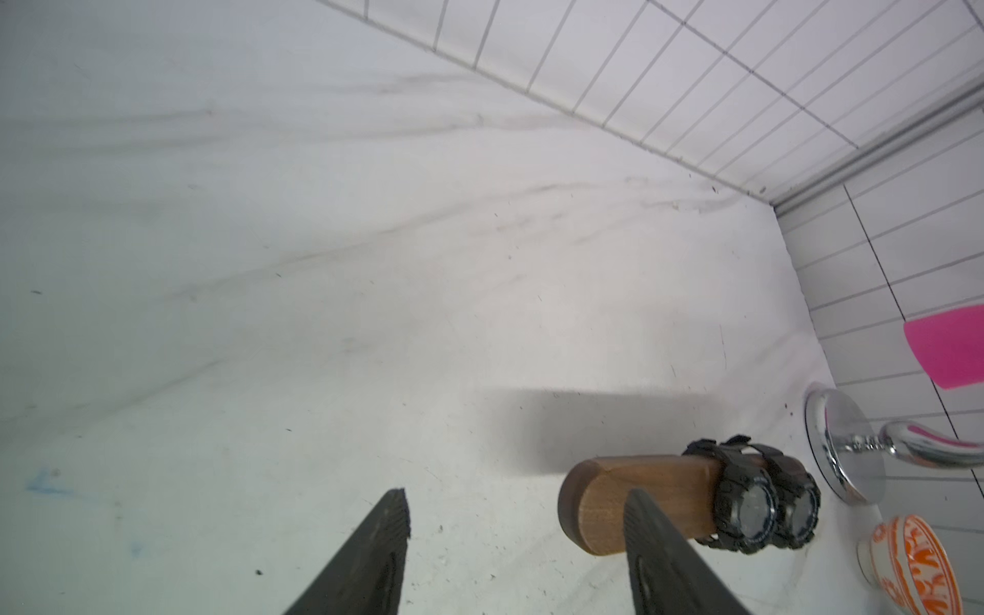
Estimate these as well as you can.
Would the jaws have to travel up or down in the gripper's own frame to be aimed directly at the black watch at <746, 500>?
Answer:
down
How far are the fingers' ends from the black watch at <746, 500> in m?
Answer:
0.235 m
